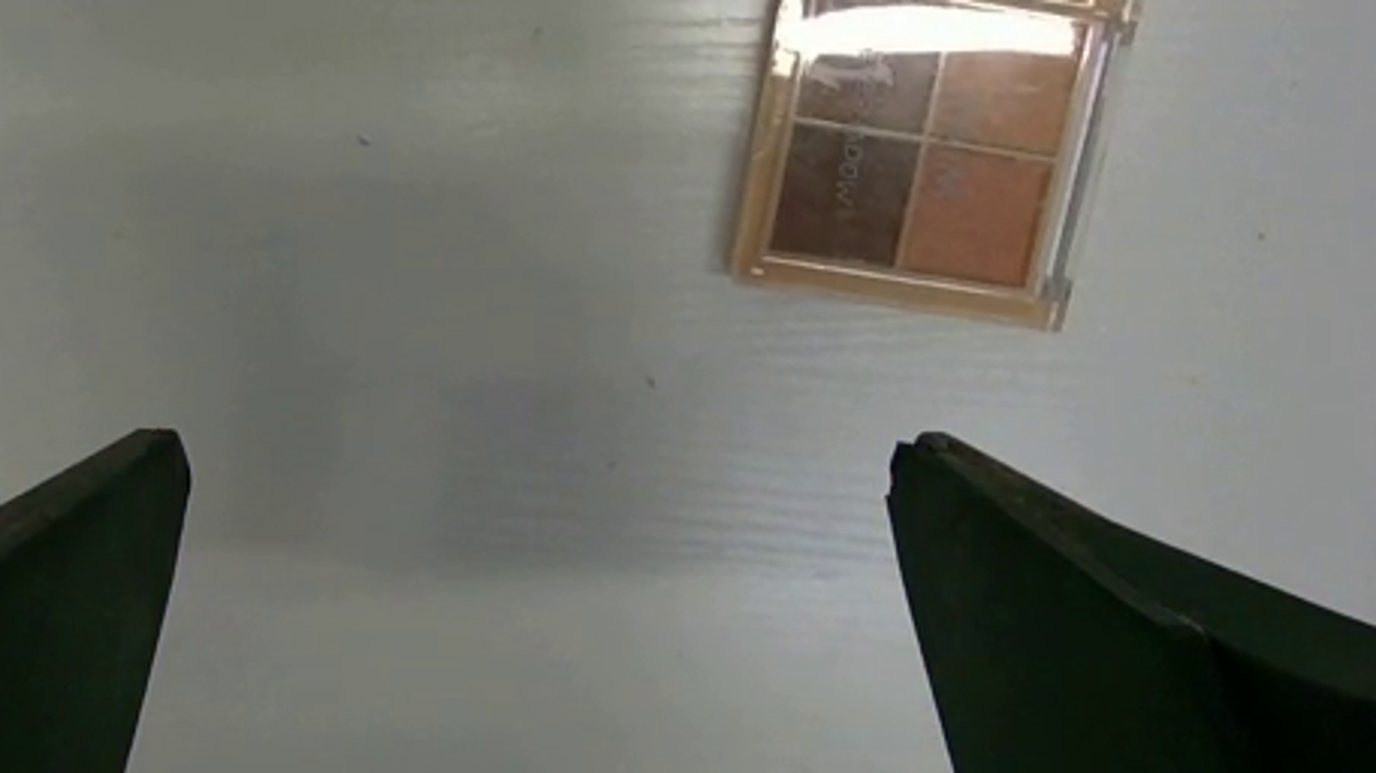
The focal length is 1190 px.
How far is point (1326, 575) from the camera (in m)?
0.257
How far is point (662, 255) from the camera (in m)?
0.245
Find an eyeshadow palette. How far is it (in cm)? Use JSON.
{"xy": [933, 89], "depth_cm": 23.1}
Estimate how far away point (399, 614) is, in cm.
26.4
